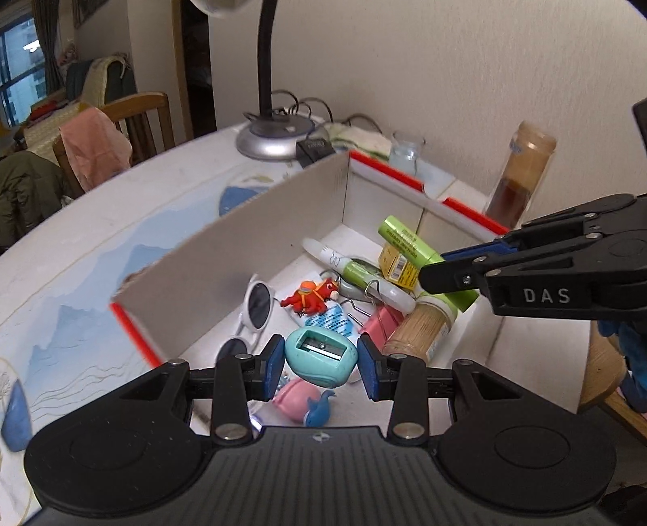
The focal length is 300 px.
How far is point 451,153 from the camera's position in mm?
555

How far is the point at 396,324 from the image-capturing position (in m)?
0.278

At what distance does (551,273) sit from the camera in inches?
3.45

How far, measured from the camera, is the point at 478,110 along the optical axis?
1.512 ft

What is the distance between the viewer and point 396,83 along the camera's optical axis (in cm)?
54.0

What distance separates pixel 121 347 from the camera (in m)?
0.260

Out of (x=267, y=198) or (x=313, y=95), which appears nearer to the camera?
(x=267, y=198)

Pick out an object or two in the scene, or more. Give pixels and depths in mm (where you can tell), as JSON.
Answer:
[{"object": "teal pencil sharpener", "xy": [322, 357], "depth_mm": 131}, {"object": "white-green pen", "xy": [352, 269], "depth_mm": 295}, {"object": "yellow carton", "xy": [398, 264]}, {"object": "pink whale toy", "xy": [299, 398], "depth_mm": 216}, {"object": "green tube", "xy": [413, 247], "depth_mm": 183}, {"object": "toothpick jar", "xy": [416, 332], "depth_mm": 249}]

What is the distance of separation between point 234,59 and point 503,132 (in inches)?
32.48

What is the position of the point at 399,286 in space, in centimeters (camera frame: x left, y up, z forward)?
(-7.4, -1.6, 28.1)

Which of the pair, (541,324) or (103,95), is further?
(103,95)

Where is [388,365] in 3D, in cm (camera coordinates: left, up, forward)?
(-2.5, -3.5, 10.4)

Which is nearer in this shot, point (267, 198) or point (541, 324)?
point (267, 198)

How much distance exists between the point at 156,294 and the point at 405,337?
204 millimetres

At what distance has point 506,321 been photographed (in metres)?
0.307

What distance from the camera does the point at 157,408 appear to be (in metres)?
0.062

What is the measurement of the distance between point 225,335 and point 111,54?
2422 millimetres

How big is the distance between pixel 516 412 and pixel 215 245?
0.230 m
